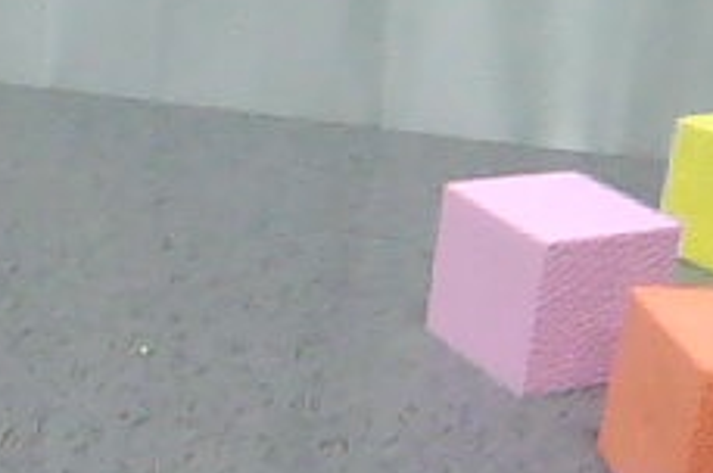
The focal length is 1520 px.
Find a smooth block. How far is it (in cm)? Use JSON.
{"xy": [543, 253], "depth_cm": 50.7}
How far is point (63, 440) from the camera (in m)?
0.475
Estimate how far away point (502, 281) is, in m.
0.529
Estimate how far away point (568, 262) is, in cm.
51.3
